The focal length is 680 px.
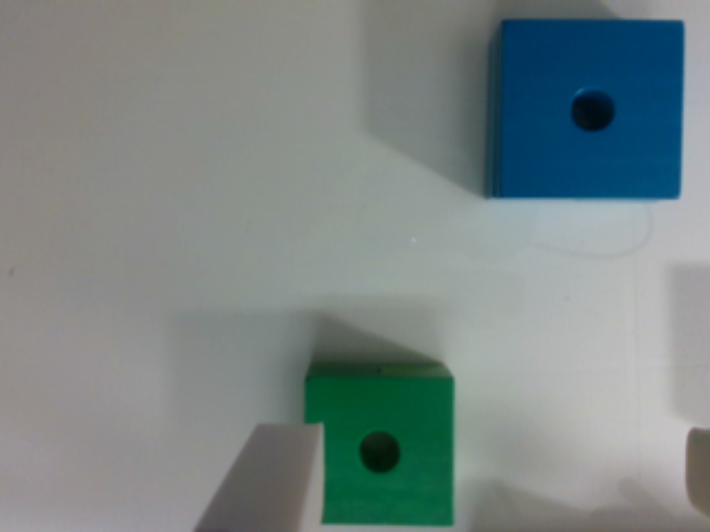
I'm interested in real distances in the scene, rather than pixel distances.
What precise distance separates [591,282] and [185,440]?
0.621ft

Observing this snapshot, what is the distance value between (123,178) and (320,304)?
10.1 cm

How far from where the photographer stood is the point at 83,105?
293 millimetres

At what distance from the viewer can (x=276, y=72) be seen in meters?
0.292

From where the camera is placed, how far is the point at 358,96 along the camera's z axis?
0.960 ft

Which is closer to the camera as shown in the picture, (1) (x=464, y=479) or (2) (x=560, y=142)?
(2) (x=560, y=142)

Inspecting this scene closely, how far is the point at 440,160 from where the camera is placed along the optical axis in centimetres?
29.3

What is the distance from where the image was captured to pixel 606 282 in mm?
295

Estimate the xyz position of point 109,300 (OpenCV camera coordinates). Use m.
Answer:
(-0.107, 0.016, 0.297)

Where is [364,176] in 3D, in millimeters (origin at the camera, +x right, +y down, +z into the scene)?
(4, -38, 294)

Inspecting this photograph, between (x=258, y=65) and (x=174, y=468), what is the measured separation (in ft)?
0.587

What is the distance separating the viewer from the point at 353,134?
11.54 inches

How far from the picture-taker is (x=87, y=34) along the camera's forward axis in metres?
0.292

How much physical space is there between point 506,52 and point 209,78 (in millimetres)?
124

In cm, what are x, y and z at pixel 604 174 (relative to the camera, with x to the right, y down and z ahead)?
(9.6, -3.5, 26.5)

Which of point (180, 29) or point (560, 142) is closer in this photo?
point (560, 142)

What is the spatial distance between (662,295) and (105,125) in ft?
0.821

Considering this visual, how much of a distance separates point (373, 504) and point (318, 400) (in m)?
0.047

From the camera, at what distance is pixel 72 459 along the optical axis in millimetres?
300

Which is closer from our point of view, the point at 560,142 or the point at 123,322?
the point at 560,142

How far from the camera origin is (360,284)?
29.6 cm
